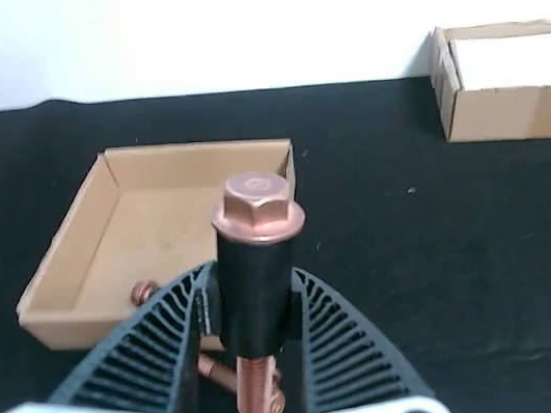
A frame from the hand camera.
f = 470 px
Prompt: Say whether the black cylindrical sleeve @ (249, 287) is located less than 0.06 m from the camera that shot this. Write 1 for yes and 0 for no.
Response: 0

Prompt: Which has more distance from the camera: the spot at pixel (39, 251) or the copper-coloured hex-flanged bolt @ (259, 210)?
Response: The spot at pixel (39, 251).

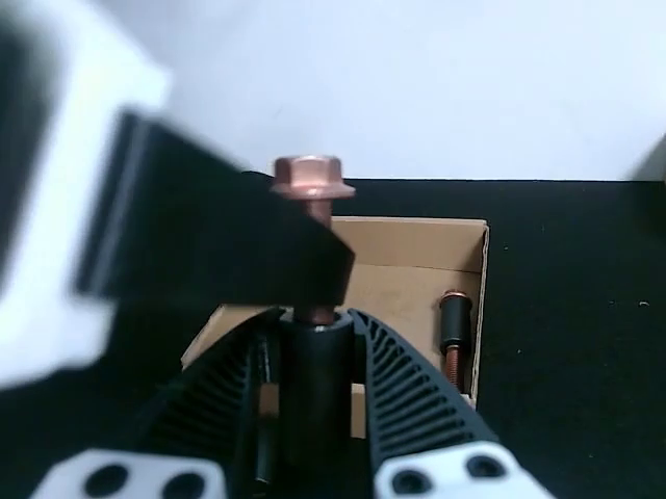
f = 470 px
Prompt: Say whether the bolt @ (311, 178) is located less than 0.2 m from the camera that shot this. Write 1 for yes and 0 for no.
Response: 1

Prompt: Which has more distance from the camera: the box @ (416, 234) or the black sleeve @ (311, 395)?
Response: The box.

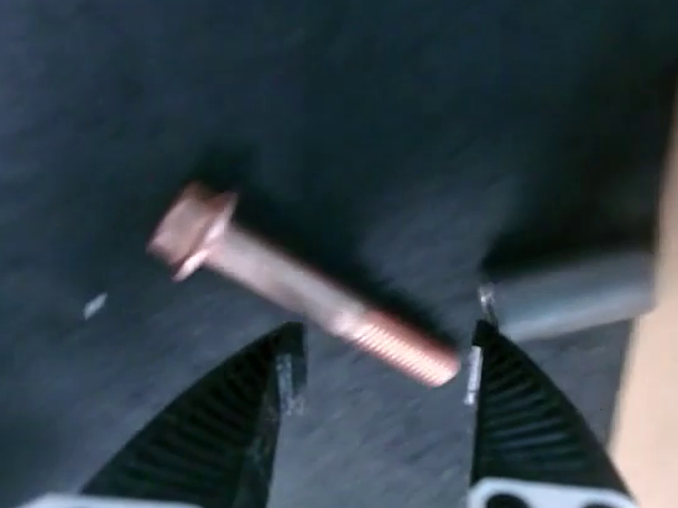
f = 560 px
Prompt: Say whether the spot at pixel (157, 87) is located less than 0.07 m from the camera that shot this. Write 1 for yes and 0 for no.
Response: 0

